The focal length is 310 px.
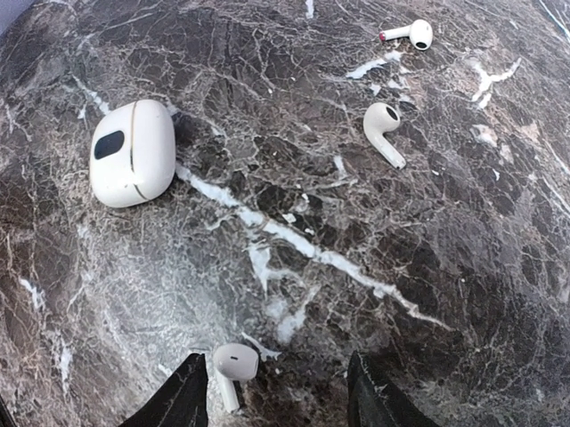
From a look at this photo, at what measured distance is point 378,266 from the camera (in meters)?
0.121

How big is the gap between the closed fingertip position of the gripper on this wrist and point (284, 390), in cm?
2.8

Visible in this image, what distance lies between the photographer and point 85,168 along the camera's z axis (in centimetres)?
15.2

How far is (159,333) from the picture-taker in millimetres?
124

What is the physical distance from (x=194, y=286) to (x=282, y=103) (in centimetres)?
9.7

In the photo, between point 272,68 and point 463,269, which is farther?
point 272,68

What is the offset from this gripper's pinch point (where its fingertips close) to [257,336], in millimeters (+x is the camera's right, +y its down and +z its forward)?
(-8, -1, 26)

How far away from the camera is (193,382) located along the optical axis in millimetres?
76

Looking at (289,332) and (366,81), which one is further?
(366,81)

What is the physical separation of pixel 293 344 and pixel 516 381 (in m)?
0.110

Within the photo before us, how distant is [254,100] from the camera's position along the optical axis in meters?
0.149

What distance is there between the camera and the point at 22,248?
5.72 inches

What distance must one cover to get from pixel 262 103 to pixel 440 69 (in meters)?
0.103

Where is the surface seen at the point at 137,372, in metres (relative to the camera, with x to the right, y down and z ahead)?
(-0.065, 0.074, 0.120)

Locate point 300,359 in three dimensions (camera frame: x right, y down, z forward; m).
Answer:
(0.010, 0.059, 0.115)

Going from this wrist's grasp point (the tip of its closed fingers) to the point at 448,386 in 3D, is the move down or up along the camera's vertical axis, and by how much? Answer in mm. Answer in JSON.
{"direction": "down", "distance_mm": 22}

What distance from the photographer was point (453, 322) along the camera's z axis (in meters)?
0.110

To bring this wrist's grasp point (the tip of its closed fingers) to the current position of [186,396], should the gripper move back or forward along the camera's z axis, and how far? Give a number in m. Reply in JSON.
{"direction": "back", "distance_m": 0.023}

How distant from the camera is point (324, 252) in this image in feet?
0.410

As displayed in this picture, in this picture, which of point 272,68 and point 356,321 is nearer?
point 356,321

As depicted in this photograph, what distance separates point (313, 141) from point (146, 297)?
0.106 meters

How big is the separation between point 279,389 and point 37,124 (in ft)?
0.765

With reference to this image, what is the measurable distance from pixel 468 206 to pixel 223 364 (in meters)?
0.125

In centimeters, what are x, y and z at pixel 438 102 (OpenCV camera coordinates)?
(8.5, -5.8, 13.7)

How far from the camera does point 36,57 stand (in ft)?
0.654
